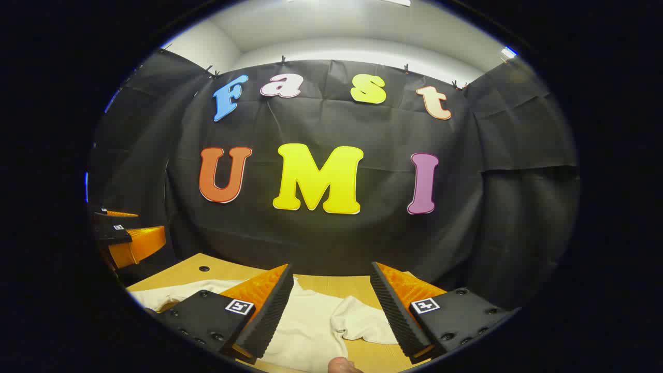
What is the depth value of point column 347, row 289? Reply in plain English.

Maybe 565 mm.

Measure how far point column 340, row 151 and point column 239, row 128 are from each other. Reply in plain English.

The distance is about 510 mm.

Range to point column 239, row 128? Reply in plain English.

Close to 666 mm.

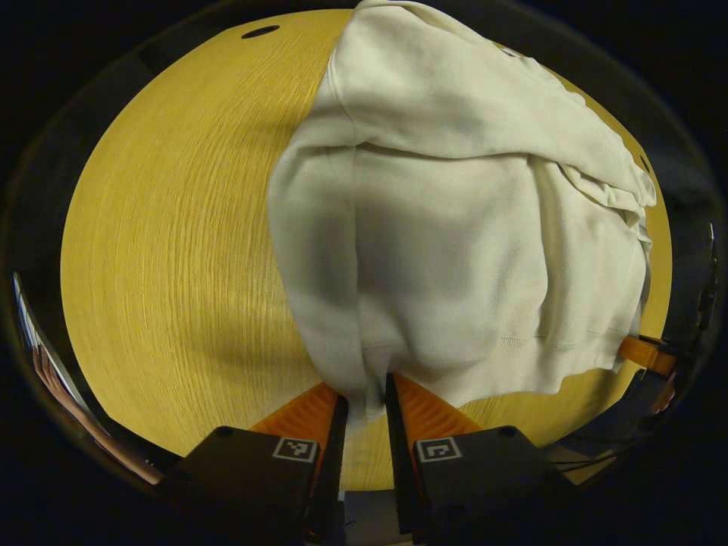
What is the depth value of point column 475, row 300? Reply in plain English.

Maybe 166 mm.

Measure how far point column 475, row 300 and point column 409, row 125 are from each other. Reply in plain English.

The distance is about 154 mm.

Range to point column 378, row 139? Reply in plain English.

Close to 148 mm.

